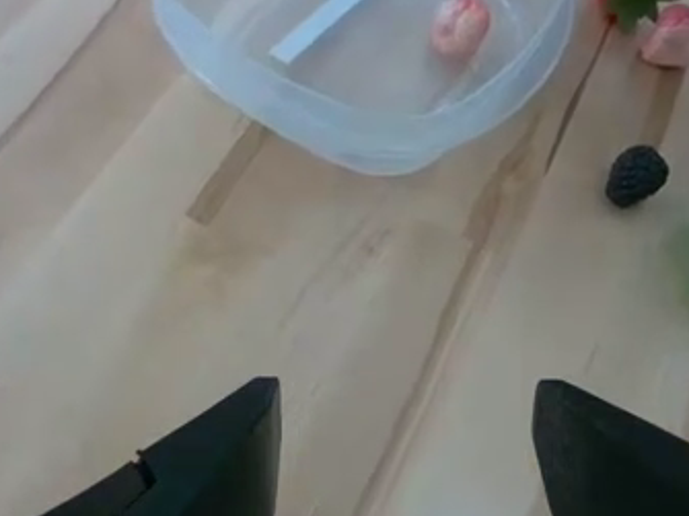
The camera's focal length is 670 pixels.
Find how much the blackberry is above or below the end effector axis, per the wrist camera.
Up 0.4 centimeters.
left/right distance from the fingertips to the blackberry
Right 11.1 centimeters.
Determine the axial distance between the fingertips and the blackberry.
About 18.9 centimeters.
